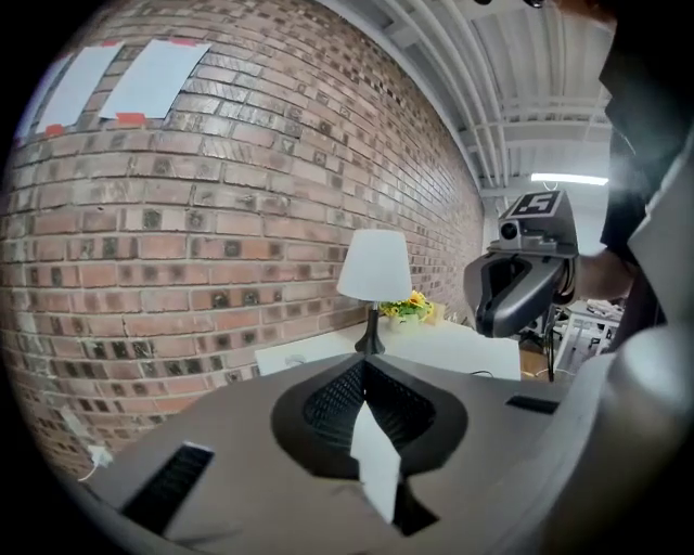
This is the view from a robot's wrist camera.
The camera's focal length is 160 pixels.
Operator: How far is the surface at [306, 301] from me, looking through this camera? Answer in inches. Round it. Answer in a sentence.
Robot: The camera sees the surface at [306, 301] at a depth of 20 inches.
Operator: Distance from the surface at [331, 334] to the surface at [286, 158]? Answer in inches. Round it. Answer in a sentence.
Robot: The surface at [286, 158] and the surface at [331, 334] sit about 23 inches from each other.
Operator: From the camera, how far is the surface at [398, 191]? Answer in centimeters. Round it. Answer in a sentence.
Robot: The surface at [398, 191] is at a depth of 74 centimeters.
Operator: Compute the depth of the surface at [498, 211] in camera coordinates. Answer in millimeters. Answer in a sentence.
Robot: The distance between the lens and the surface at [498, 211] is 2638 millimeters.
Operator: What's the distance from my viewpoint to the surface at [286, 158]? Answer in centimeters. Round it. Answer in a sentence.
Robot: The estimated depth of the surface at [286, 158] from the camera is 39 centimeters.
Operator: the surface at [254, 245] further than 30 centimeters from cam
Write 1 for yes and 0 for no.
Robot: 1
